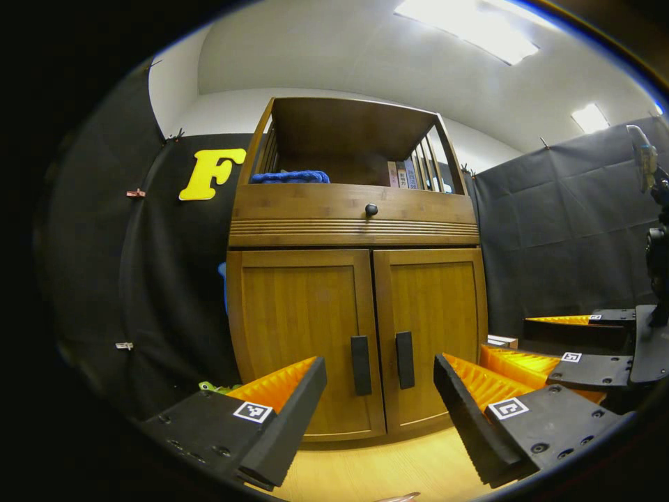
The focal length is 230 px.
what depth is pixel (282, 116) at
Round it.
69 cm.
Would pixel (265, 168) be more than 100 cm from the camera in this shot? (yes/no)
No.
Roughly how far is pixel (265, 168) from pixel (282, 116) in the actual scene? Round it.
26 cm.
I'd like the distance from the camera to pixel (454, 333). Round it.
42 cm.
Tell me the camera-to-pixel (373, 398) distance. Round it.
38 cm.
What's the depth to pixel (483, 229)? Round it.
122 cm.
